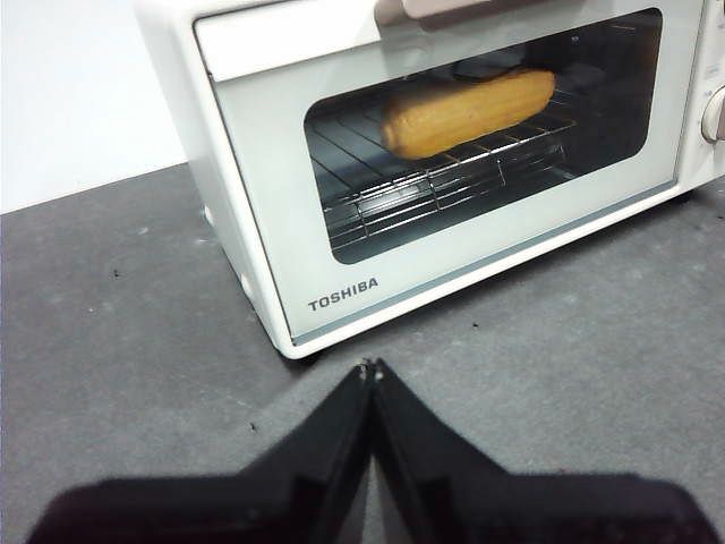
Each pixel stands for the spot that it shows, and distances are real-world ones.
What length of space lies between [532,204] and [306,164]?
15.0 cm

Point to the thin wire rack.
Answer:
[436,175]

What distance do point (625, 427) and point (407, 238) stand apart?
0.142m

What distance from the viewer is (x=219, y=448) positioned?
27.4 cm

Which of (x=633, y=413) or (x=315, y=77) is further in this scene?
(x=633, y=413)

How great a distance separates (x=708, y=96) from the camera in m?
0.335

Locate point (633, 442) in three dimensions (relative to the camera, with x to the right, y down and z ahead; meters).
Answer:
(0.121, 0.078, 0.237)

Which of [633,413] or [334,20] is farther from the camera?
[633,413]

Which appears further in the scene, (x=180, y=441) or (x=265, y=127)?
(x=180, y=441)

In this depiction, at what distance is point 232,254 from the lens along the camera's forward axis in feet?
1.086

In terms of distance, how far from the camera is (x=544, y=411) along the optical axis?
0.853 feet

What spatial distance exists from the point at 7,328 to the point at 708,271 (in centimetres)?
51.7

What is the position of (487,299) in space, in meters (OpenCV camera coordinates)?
(0.078, 0.018, 0.344)

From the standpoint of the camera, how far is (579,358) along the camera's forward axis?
0.287 metres

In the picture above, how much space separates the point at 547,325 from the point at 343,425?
24.6 centimetres

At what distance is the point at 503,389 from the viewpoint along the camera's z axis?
27.7 cm

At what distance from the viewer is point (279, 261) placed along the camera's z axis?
0.829 feet

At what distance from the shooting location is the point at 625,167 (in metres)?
0.335
